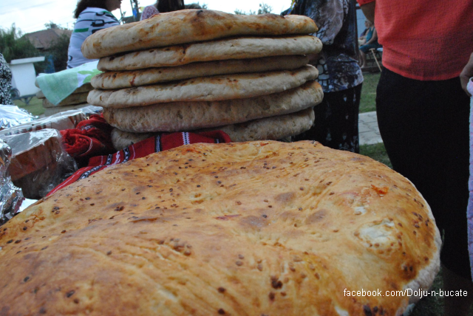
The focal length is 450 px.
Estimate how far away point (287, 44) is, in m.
0.69
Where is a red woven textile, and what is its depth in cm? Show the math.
Pixel: (143, 151)
Edges: (47, 194), (223, 132)
Size in the image = √((223 − 47)² + (194 − 132)²) = 187 px
Physical size ≈ 30.2 cm
Depth = focal length × physical size / size in the image = 450 × 30.2 / 187 = 72.7 cm
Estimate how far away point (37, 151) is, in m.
0.67
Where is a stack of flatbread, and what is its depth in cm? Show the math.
Pixel: (206, 74)
Edges: (91, 80), (317, 74)
Size in the image = √((317 − 91)² + (80 − 74)²) = 226 px
Physical size ≈ 35.2 cm
Depth = focal length × physical size / size in the image = 450 × 35.2 / 226 = 70.1 cm
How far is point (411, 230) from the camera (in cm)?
43.3
